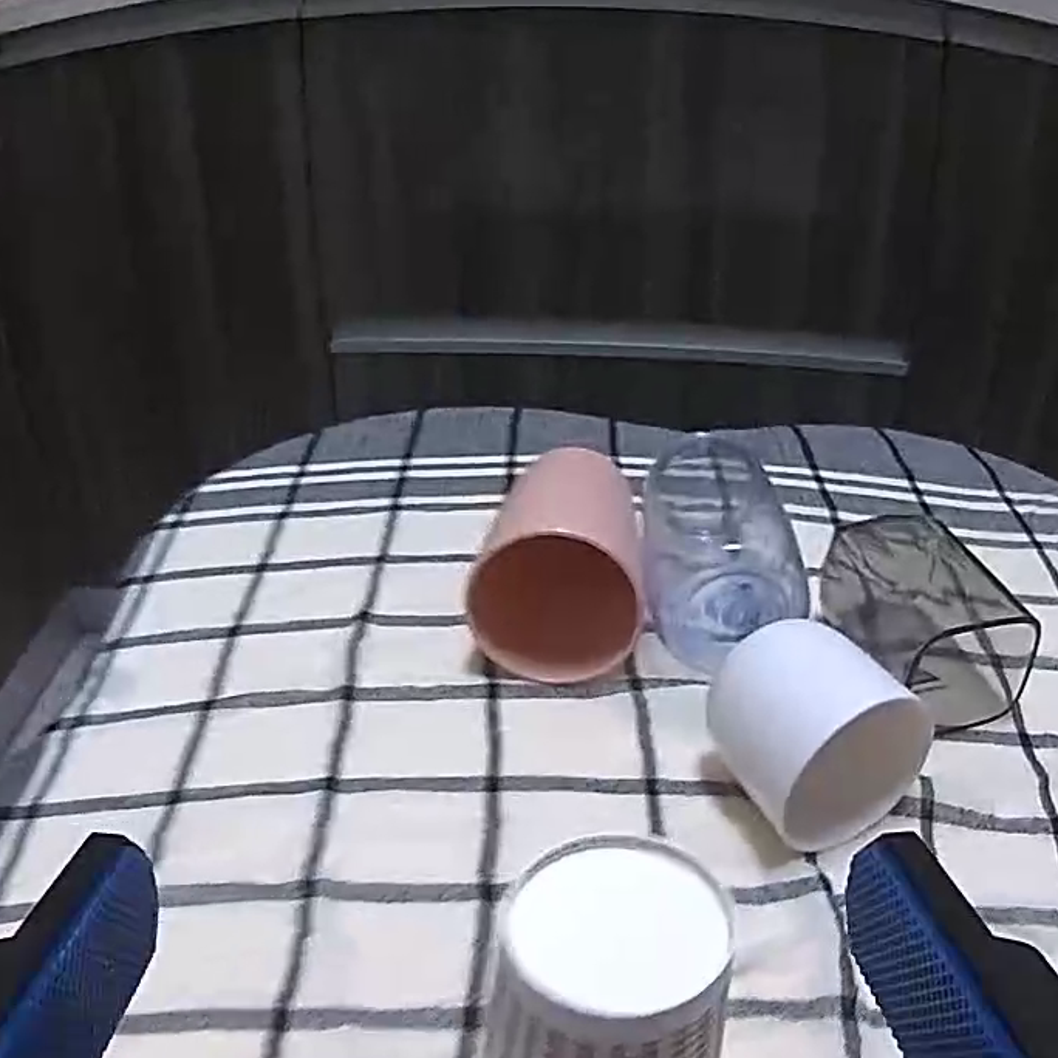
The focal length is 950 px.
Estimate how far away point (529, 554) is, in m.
0.400
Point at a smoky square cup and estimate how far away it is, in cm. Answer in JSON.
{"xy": [930, 602], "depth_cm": 38.3}
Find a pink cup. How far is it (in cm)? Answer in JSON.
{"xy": [557, 563], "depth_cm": 40.6}
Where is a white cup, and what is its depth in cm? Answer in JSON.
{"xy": [822, 732], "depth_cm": 29.2}
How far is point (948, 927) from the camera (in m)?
0.089
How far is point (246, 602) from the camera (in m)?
0.457
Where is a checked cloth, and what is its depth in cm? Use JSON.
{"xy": [282, 774], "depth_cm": 36.0}
